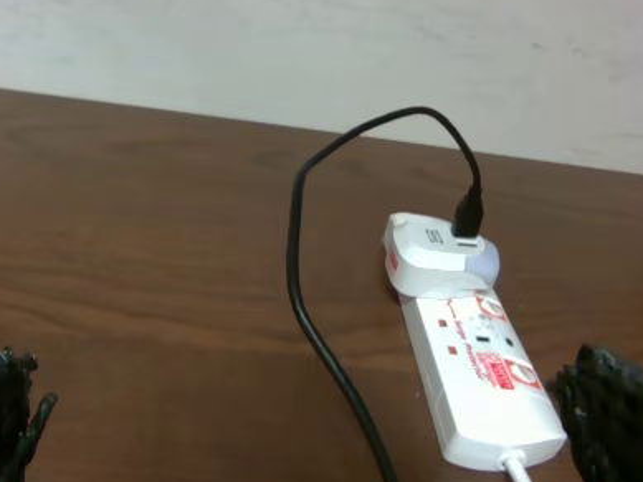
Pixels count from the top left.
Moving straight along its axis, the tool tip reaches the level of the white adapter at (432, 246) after 22.8 centimetres.
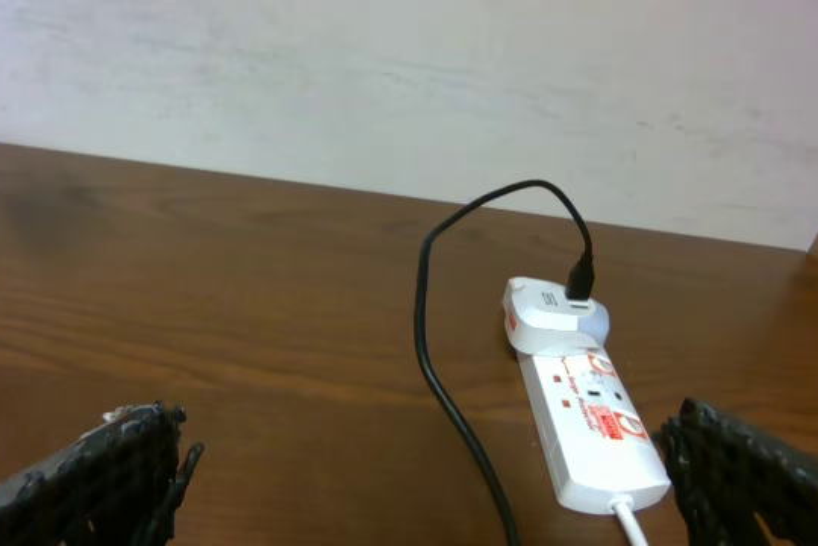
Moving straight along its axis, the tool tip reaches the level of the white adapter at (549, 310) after 22.6 centimetres.
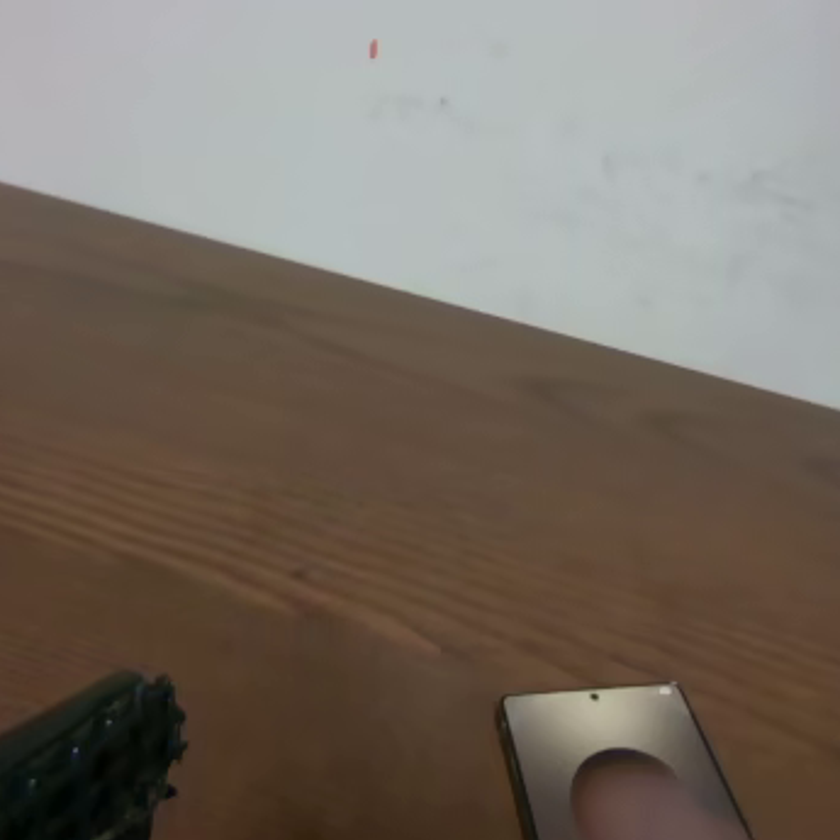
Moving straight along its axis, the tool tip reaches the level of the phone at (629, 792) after 12.1 centimetres.
